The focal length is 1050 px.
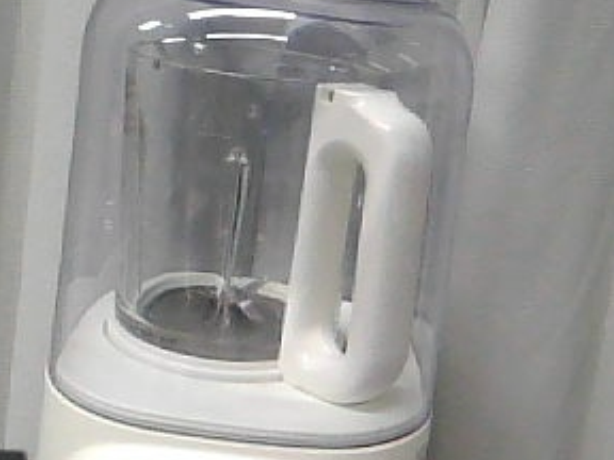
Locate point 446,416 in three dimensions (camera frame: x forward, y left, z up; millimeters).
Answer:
(676, -90, -120)

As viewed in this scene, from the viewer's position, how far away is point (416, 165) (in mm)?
478

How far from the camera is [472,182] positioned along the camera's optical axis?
63.8 cm

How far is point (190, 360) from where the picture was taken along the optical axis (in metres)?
0.521

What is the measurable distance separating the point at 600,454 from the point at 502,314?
12.2 centimetres

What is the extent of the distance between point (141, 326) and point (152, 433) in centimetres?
8.2

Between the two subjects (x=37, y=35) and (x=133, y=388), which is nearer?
(x=133, y=388)

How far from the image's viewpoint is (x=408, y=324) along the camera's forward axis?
1.633ft

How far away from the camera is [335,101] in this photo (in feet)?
1.606

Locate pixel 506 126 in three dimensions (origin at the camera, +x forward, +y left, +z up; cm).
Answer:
(63.3, -12.0, 6.2)

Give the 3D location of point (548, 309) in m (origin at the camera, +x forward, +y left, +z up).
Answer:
(0.662, -0.152, -0.050)

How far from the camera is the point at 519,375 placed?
669 millimetres

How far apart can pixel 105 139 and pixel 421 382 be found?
0.655ft

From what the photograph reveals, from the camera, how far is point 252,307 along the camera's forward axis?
558mm

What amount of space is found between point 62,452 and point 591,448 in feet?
1.178

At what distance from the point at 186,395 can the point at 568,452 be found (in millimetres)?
304

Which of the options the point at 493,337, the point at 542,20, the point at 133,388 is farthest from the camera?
the point at 493,337

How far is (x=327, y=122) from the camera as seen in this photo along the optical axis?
0.493 meters

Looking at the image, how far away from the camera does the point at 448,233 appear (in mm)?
533

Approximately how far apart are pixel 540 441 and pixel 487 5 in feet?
0.920

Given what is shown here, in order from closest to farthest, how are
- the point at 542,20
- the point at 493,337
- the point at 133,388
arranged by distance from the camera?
the point at 133,388, the point at 542,20, the point at 493,337

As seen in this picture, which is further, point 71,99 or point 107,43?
point 71,99

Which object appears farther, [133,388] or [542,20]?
[542,20]
